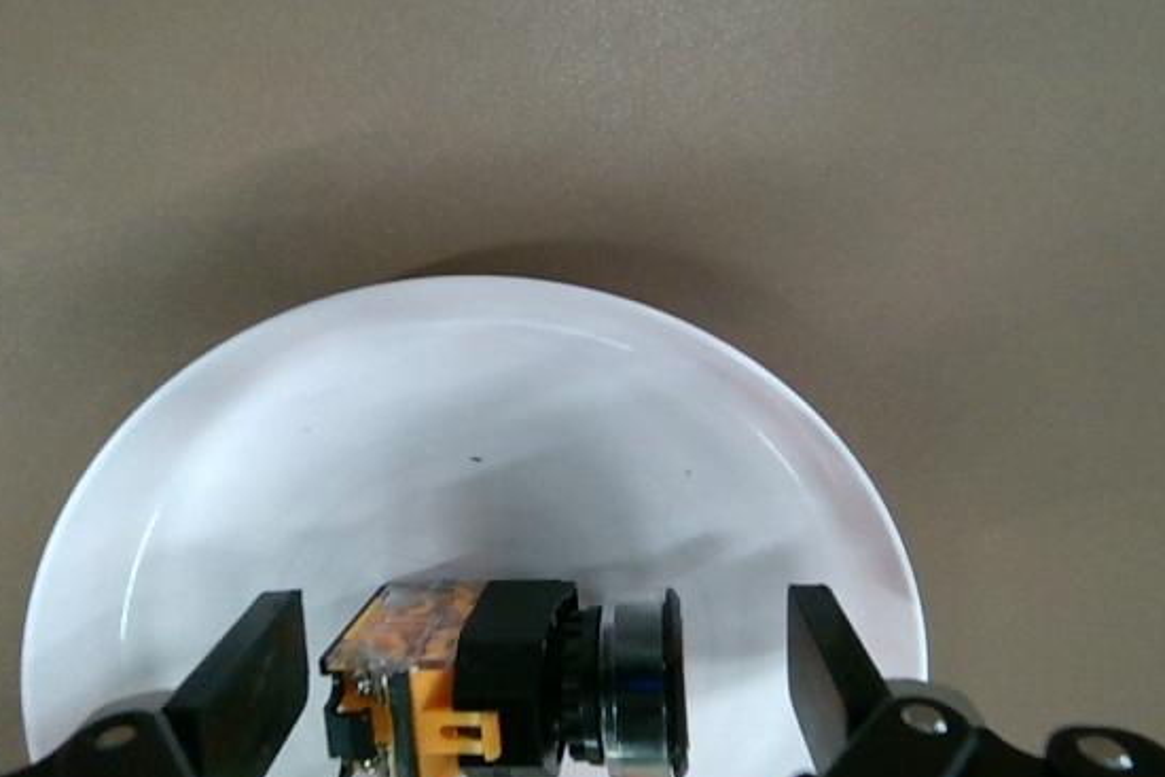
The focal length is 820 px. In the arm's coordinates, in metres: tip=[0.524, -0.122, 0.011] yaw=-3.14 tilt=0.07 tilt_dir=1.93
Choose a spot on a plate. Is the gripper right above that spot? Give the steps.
Plate: at (469, 426)
Where the gripper would land: (545, 602)
Gap right in the picture: about -0.016 m
Gap up in the picture: about 0.031 m
Picture right, in the arm's axes = (cos(yaw), sin(yaw)) = (cos(-3.14), sin(-3.14)) = (-1.000, -0.002)
Picture up, in the arm's axes = (-sin(yaw), cos(yaw)) = (0.002, -1.000)
Move = gap right * picture right + gap up * picture up = -0.016 * (-1.000, -0.002) + 0.031 * (0.002, -1.000) = (0.016, -0.031) m
New position = tip + move = (0.524, -0.122) + (0.016, -0.031) = (0.540, -0.153) m
Length of the move = sqrt(0.016^2 + (-0.031)^2) = 0.035 m
Lined up (within 0.02 m)? 0.035 >= 0.02, so no
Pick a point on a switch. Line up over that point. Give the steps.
Switch: at (511, 680)
Where the gripper would land: (545, 602)
Gap right in the picture: about -0.006 m
Gap up in the picture: about -0.007 m
Picture right, in the arm's axes = (cos(yaw), sin(yaw)) = (cos(-3.14), sin(-3.14)) = (-1.000, -0.002)
Picture up, in the arm's axes = (-sin(yaw), cos(yaw)) = (0.002, -1.000)
Move = gap right * picture right + gap up * picture up = -0.006 * (-1.000, -0.002) + (-0.007) * (0.002, -1.000) = (0.006, 0.007) m
New position = tip + move = (0.524, -0.122) + (0.006, 0.007) = (0.530, -0.115) m
Length of the move = sqrt(0.006^2 + 0.007^2) = 0.009 m
Already lined up (within 0.02 m)? 0.009 < 0.02, so yes
